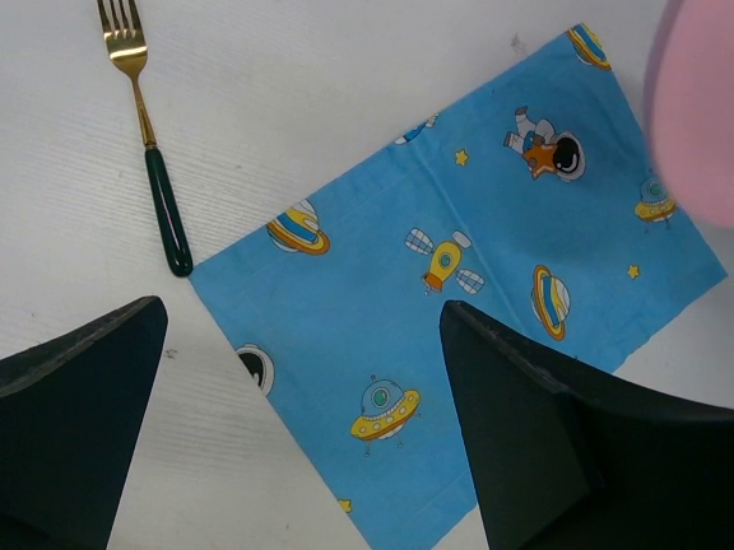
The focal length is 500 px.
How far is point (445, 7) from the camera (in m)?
0.38
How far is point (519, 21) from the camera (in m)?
0.40
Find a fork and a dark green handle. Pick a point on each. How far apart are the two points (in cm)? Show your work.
Fork: at (126, 46), depth ~ 31.8 cm
Dark green handle: at (175, 241), depth ~ 31.6 cm
Gap in the image plane ~ 13.0 cm
Depth gap = 31.8 - 31.6 = 0.2 cm
Distance = sqrt(gap in the image plane**2 + depth gap**2) = sqrt(13.0**2 + 0.2**2) = 13.0 cm
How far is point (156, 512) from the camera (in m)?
0.31
